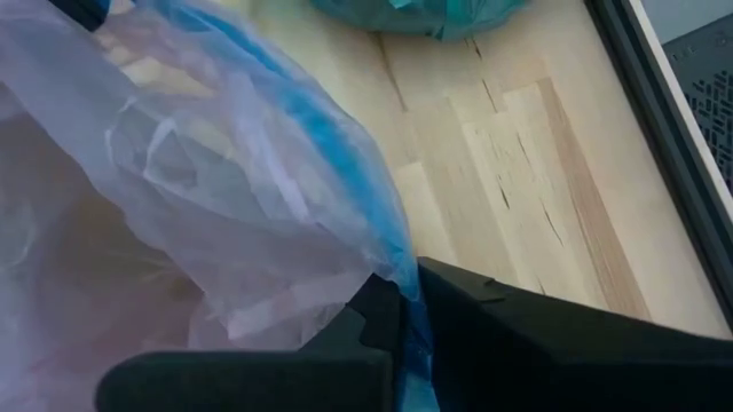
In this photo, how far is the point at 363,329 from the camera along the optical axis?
0.065 meters

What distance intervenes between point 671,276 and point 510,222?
13.6cm

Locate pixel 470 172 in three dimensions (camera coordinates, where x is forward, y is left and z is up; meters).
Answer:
(0.325, -0.090, 0.032)

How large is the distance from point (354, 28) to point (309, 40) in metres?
0.044

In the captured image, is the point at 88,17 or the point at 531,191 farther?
the point at 531,191

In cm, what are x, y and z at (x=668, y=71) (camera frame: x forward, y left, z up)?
(30.7, -25.2, 11.5)

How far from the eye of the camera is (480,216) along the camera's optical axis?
0.320m

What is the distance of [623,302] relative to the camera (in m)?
0.303

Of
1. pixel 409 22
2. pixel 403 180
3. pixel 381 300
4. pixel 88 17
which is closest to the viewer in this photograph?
pixel 381 300

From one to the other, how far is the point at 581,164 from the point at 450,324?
0.308 metres

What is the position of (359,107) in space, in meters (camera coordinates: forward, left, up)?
(0.341, 0.008, 0.093)

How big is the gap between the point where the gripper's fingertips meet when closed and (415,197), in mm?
223

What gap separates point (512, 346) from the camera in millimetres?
56

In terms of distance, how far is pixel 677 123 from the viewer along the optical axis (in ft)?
0.984

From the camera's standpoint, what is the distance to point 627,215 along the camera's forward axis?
0.309 m

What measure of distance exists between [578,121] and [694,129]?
8.5 cm

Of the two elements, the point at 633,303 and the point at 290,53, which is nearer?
the point at 633,303

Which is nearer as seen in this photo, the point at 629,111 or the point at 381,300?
the point at 381,300

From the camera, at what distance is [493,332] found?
0.061m

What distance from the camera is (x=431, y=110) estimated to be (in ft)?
1.096

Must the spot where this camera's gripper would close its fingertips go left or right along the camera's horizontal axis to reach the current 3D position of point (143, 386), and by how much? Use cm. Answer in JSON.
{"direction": "left", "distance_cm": 3.3}

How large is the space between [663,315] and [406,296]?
0.318 metres

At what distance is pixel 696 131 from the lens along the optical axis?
0.970ft

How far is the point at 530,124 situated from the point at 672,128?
4.32 inches

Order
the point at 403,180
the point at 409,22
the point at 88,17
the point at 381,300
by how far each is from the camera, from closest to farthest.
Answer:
the point at 381,300, the point at 88,17, the point at 409,22, the point at 403,180

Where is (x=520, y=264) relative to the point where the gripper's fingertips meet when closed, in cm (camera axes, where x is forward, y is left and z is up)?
(20.4, -11.9, -3.0)

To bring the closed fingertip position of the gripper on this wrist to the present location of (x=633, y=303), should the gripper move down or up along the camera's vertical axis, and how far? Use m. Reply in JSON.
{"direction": "down", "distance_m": 0.060}
